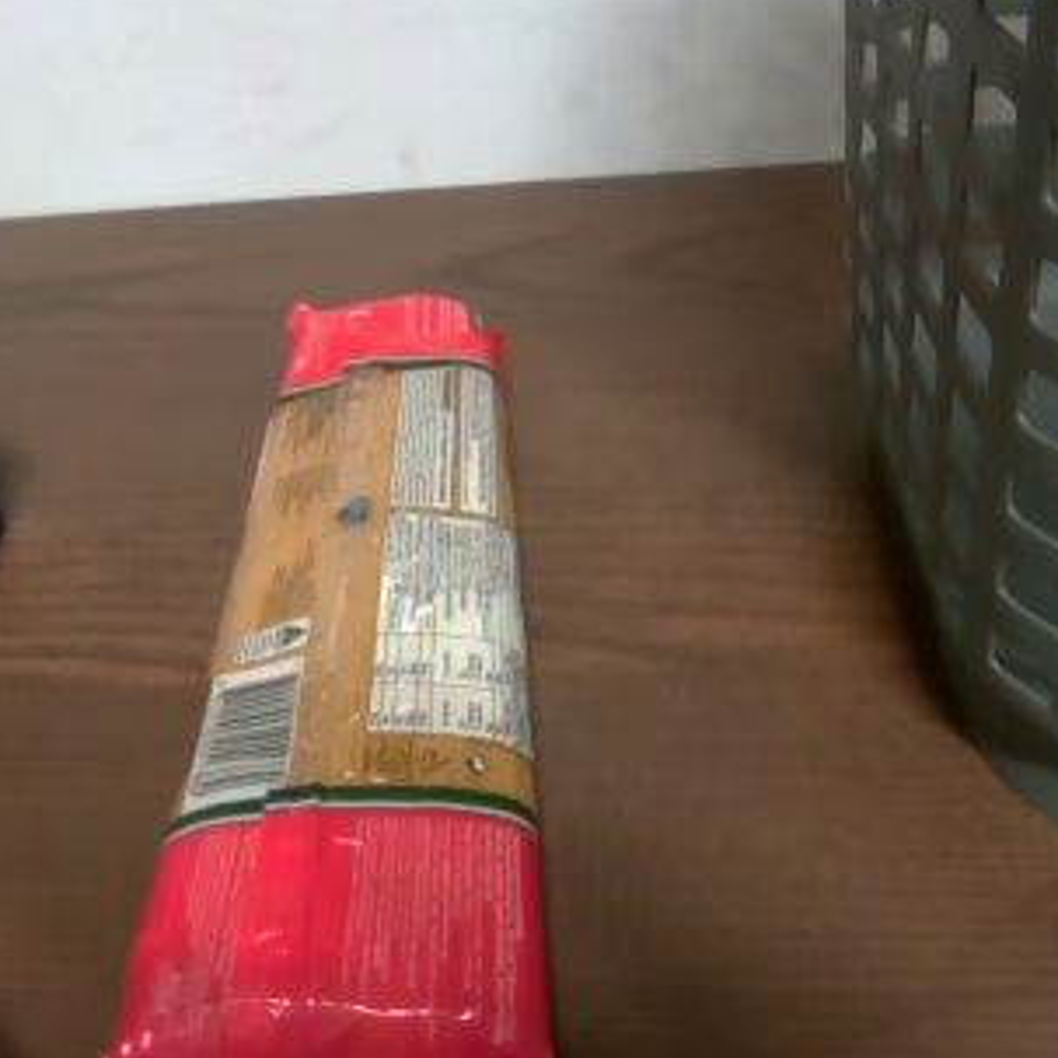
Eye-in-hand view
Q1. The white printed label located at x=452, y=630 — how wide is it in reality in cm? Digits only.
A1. 4.0

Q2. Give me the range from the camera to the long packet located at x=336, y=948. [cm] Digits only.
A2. 23.1

